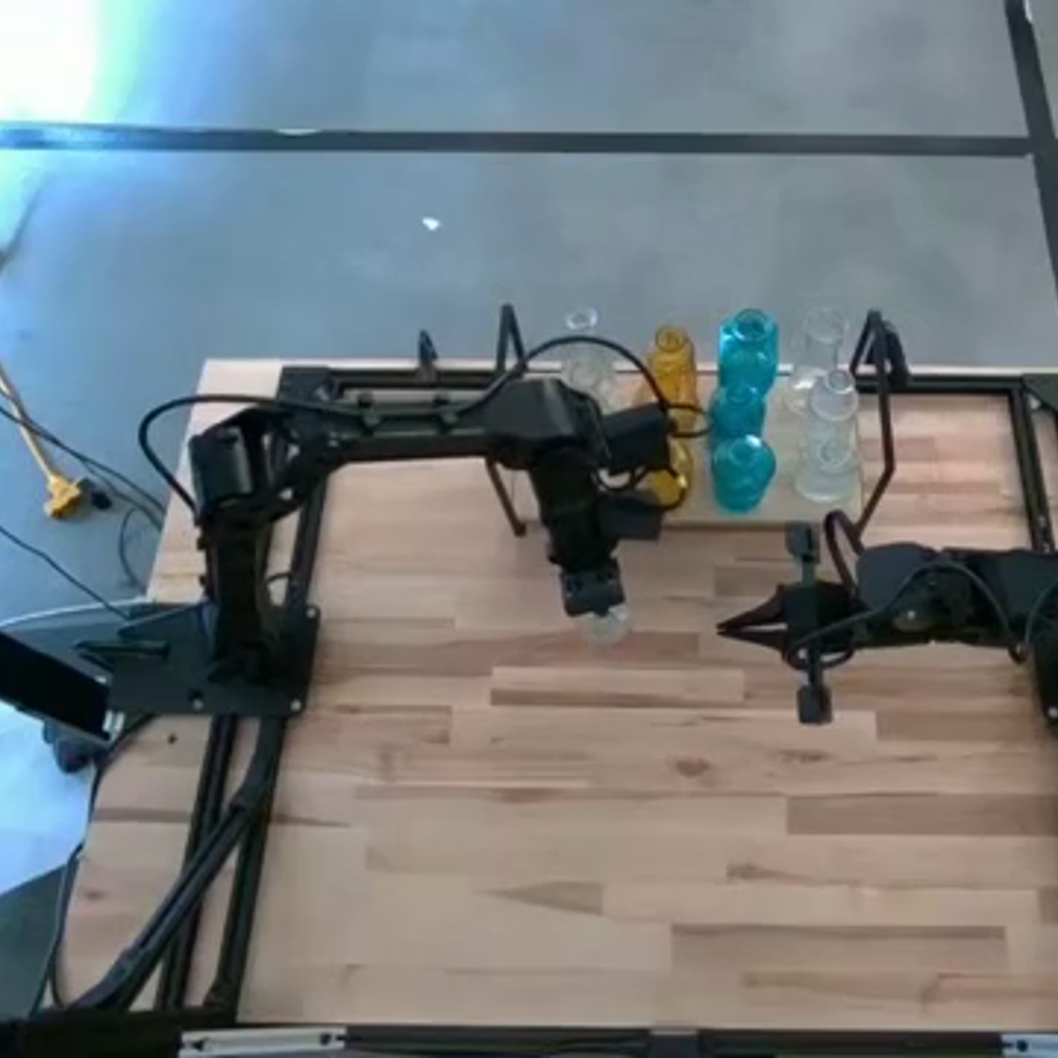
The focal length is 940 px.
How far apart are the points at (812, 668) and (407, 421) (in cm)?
41.1
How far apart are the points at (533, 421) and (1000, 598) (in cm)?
41.3
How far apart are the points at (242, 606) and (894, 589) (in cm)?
59.3
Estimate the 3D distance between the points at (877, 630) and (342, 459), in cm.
46.3
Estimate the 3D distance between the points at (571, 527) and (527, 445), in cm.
13.4
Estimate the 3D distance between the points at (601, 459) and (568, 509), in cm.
7.7
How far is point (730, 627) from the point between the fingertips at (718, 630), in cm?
1.6
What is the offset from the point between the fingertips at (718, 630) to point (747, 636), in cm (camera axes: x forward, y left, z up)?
-2.2, -2.6, -0.3
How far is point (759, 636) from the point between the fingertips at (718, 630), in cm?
4.6
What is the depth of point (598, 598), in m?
0.85
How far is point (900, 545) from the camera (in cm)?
74.7
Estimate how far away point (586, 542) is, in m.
0.89
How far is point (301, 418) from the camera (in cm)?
70.3
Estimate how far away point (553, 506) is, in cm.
87.0
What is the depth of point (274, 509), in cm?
71.0
